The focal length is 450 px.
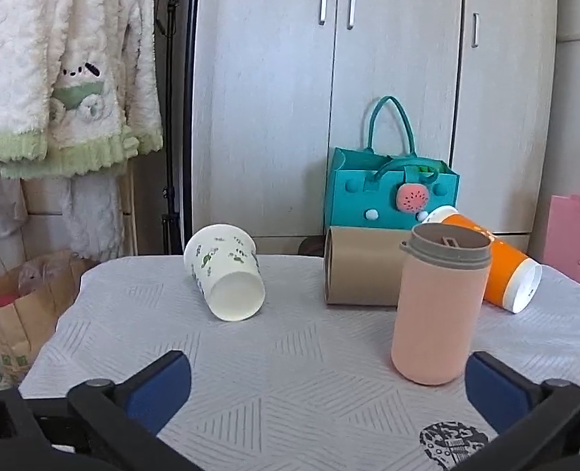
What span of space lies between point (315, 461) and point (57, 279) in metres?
0.94

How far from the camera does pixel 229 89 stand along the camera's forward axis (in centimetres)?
103.1

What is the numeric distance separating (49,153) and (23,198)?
576 millimetres

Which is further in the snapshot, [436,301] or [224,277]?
[224,277]

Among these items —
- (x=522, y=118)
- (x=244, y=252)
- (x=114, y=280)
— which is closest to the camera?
(x=244, y=252)

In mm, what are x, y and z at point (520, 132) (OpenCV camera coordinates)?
(675, -311, 1179)

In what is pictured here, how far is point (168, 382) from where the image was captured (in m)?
0.12

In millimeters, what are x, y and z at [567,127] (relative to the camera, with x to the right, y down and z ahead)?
(819, -334, 1131)

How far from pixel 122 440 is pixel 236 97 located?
1.04 m

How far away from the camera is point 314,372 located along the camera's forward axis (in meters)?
0.33

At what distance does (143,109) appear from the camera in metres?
0.95

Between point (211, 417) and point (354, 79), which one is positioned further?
point (354, 79)

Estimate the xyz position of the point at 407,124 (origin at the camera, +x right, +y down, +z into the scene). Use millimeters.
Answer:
(288, -280, 1072)

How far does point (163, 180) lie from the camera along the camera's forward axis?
52.51 inches

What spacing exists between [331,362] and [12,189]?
3.700ft

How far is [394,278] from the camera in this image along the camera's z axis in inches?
16.11

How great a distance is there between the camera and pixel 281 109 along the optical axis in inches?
41.96

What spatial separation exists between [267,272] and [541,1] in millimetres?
1203

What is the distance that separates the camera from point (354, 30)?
3.363 ft

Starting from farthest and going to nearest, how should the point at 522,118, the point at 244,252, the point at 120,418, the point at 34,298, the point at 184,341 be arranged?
the point at 522,118, the point at 34,298, the point at 244,252, the point at 184,341, the point at 120,418

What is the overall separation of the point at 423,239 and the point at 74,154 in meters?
0.64

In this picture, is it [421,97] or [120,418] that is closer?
[120,418]

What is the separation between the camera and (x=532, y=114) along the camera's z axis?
1.17 meters
